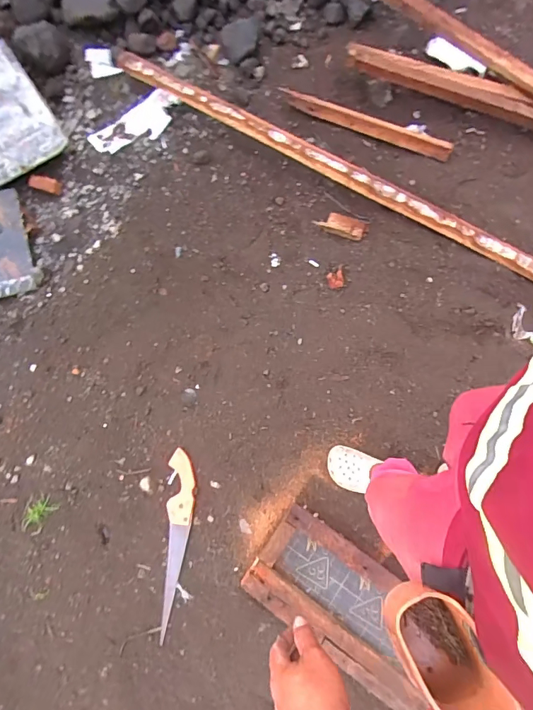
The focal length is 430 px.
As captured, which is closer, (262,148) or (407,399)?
(407,399)

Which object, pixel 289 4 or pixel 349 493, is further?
pixel 289 4

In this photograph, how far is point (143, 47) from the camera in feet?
4.873

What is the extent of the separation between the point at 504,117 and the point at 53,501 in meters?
1.799

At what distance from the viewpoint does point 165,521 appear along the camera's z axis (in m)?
1.220

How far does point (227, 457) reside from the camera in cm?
125.5

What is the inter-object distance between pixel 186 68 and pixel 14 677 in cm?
195.2

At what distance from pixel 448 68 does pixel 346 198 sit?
0.553m

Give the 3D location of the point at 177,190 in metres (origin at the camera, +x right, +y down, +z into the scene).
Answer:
(-0.307, -0.572, 1.485)

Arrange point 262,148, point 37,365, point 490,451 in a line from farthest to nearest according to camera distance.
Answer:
point 262,148 > point 37,365 > point 490,451

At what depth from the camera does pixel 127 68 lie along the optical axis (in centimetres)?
148.1

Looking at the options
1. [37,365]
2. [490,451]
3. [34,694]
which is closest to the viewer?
[490,451]

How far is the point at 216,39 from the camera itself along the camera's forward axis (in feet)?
5.081

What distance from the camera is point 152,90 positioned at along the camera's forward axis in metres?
1.471

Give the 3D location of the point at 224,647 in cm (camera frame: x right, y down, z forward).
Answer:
(-10.9, 76.5, 112.4)

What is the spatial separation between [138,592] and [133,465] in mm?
334

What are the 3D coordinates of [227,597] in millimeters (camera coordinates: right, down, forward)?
(-104, 651, 1154)

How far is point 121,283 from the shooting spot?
4.585 feet

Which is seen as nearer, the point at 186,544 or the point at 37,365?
the point at 186,544

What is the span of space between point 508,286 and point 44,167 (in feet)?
5.059

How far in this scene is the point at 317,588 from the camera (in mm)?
1141

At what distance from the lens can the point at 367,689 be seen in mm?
1061

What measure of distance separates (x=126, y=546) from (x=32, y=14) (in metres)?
1.765
